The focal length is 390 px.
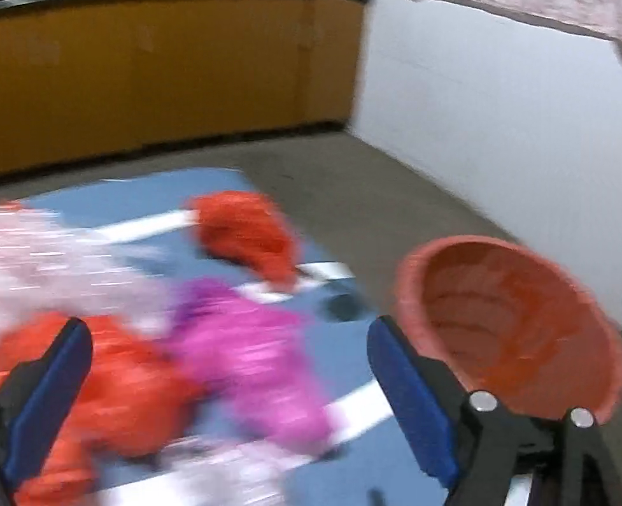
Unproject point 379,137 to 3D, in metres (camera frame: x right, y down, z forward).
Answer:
(0.377, -0.597, 2.003)

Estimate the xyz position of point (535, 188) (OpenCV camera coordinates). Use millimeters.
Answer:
(893, -225, 1338)

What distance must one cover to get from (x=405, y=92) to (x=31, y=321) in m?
1.875

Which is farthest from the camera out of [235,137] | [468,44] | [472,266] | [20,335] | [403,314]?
[235,137]

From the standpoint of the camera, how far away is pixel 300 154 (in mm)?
1828

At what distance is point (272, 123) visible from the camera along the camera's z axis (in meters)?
1.850

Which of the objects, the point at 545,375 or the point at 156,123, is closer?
the point at 545,375

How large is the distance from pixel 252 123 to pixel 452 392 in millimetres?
1843

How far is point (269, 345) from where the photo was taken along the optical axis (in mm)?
219

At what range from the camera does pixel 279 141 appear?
6.318ft

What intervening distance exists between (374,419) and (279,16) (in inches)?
68.24

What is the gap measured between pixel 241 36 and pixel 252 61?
0.131m

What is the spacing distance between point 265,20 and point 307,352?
1644mm

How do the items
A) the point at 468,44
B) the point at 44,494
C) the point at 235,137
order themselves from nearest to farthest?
the point at 44,494, the point at 468,44, the point at 235,137

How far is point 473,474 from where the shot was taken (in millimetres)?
60

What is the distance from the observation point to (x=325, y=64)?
1.804m

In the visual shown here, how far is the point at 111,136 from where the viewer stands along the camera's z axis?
4.680 ft

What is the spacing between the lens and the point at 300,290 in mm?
337

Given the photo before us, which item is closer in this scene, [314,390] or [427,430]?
[427,430]

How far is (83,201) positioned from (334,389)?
0.350 meters

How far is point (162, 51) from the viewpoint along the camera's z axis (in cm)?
133.9

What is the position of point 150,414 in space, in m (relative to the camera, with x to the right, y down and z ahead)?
(-0.079, 0.086, 0.179)

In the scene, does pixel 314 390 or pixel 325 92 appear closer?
pixel 314 390
